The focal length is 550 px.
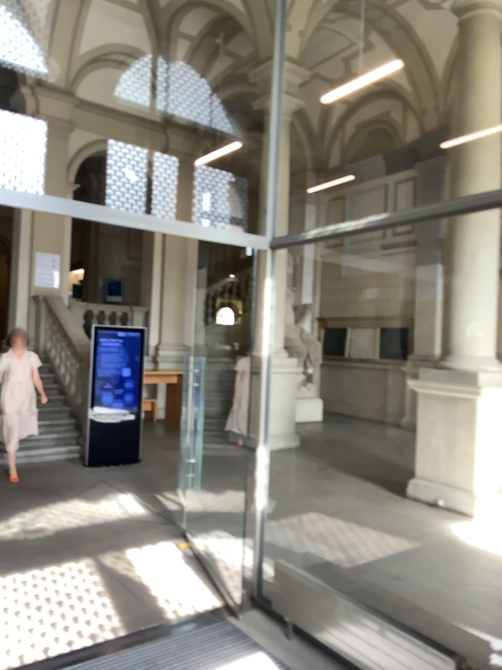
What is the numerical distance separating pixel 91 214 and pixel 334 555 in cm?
315

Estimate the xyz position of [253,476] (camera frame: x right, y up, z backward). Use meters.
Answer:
(0.02, -0.97, -3.57)

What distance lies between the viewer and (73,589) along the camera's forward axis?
3512 mm

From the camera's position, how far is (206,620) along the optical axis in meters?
3.23

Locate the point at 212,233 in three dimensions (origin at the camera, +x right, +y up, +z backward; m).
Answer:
(-0.24, 0.59, -3.41)

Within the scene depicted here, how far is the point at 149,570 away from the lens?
12.6 ft

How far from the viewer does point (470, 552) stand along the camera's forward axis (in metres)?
4.41

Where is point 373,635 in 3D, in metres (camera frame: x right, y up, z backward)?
(0.57, -1.42, -2.52)

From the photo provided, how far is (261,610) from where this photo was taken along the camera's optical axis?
3.39 m

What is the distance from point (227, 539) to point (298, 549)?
0.59m

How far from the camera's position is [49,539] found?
4.30 meters

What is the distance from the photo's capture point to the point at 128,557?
4031 millimetres

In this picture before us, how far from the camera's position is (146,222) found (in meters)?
3.18

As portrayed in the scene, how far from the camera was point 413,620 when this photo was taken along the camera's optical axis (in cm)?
334
